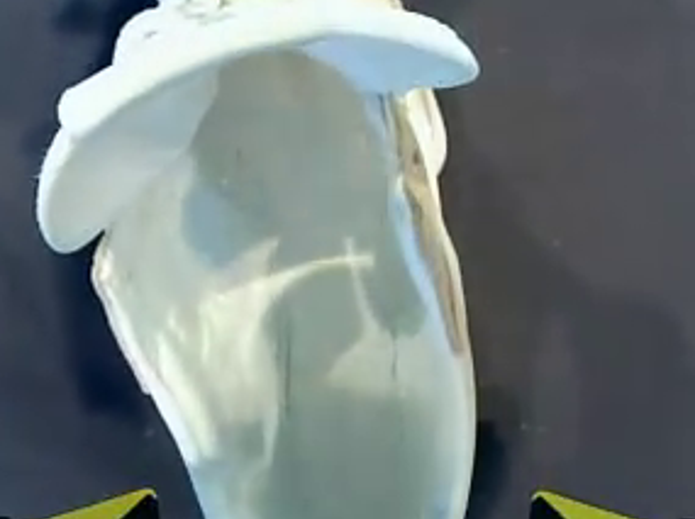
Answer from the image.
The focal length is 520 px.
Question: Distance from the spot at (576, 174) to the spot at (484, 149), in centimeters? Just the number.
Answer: 5

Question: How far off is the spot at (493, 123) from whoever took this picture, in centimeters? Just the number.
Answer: 22

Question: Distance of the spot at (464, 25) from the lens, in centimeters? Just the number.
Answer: 23

